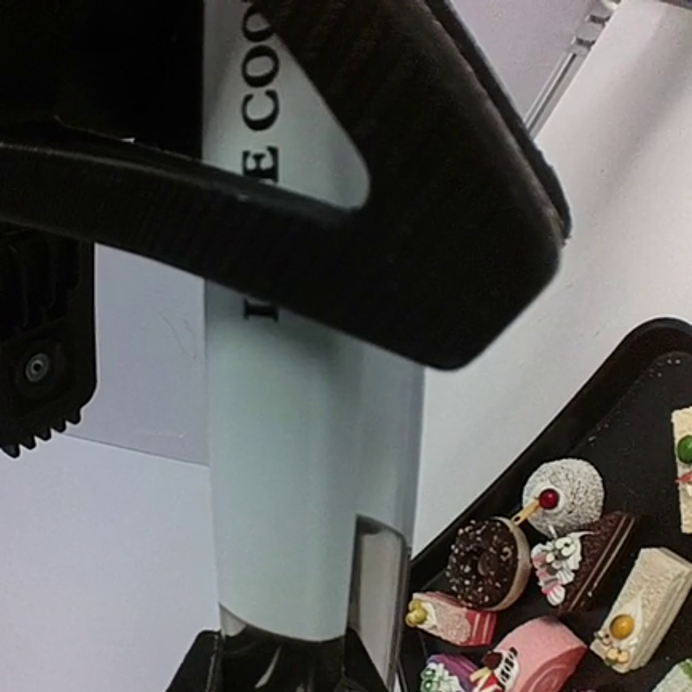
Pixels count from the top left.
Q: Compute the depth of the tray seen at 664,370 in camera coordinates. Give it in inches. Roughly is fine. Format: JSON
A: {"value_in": 11}
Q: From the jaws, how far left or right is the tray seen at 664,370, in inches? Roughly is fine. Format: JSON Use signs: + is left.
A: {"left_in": -9}
